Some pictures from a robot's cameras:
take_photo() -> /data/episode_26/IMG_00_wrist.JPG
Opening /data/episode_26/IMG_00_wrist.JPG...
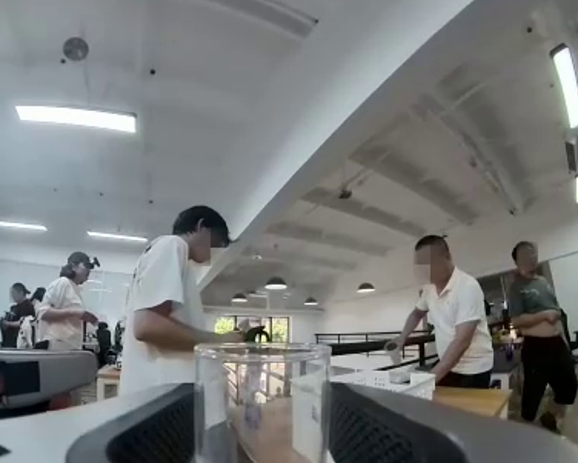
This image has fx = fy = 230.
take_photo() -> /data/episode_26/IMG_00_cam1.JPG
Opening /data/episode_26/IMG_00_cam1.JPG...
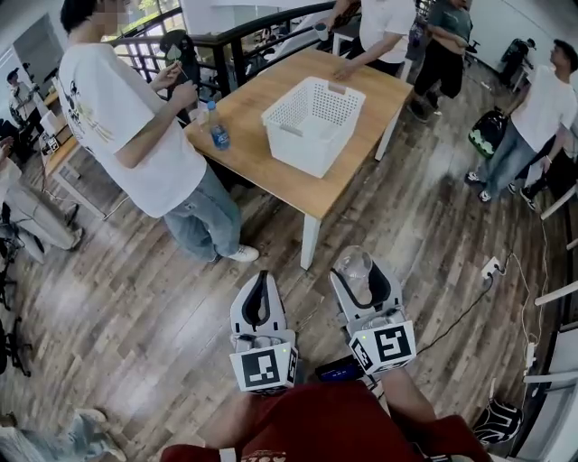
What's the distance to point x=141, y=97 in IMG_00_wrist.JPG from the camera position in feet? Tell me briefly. Roughly 7.6ft from the viewpoint.
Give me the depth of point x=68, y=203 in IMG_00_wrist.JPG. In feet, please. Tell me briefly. Somewhere near 12.9ft.
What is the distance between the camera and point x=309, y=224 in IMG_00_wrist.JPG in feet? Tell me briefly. 18.6ft from the camera.
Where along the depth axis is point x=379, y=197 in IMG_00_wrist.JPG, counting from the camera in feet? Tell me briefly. Estimated at 15.7ft.
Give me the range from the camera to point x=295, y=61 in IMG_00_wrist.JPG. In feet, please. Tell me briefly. Roughly 6.8ft from the viewpoint.
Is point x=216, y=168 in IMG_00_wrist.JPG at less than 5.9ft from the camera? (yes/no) No
